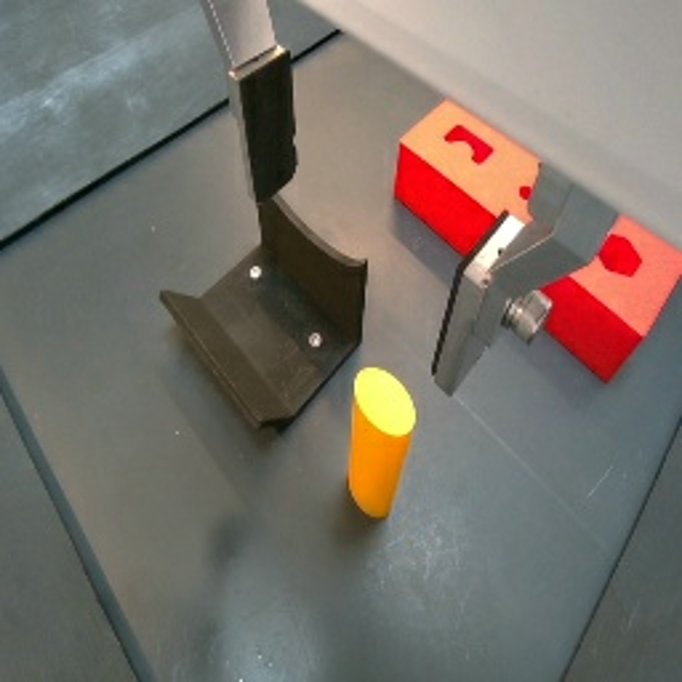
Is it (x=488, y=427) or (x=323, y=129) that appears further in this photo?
(x=323, y=129)

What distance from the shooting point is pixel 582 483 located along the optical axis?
295mm

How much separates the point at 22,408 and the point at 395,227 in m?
0.334

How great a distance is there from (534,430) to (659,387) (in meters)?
0.112

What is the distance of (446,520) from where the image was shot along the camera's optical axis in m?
0.283

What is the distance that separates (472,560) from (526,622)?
4.0 cm

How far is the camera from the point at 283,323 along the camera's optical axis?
34.4cm

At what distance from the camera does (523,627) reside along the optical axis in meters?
0.256

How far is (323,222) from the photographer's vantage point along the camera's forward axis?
1.325 feet

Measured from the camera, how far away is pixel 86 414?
315 mm

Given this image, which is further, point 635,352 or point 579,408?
point 635,352

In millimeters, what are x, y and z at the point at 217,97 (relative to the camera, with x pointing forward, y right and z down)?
(476, -134, -211)

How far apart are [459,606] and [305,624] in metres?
0.097

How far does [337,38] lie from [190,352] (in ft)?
1.298

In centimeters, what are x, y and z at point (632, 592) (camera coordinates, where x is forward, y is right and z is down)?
(24.8, 18.1, 11.4)

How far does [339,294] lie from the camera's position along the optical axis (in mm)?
320

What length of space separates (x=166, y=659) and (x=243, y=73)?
0.810 feet

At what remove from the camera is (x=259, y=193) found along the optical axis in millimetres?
172

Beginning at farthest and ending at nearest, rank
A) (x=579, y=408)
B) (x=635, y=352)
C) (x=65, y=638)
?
1. (x=635, y=352)
2. (x=579, y=408)
3. (x=65, y=638)

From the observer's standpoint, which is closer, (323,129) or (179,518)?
(179,518)

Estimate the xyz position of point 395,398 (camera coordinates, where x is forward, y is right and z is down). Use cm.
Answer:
(21.0, 3.1, 2.2)

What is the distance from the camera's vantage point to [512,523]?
28.3cm

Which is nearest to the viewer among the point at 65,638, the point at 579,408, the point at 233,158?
the point at 65,638
